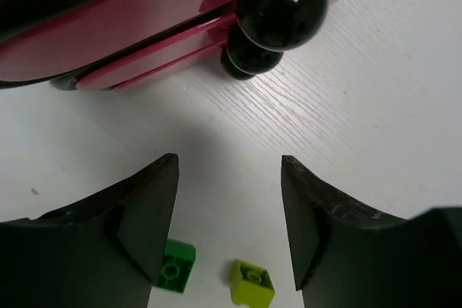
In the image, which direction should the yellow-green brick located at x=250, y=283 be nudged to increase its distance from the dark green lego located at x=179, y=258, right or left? right
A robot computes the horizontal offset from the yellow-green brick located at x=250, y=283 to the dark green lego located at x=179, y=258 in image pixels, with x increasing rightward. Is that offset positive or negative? negative
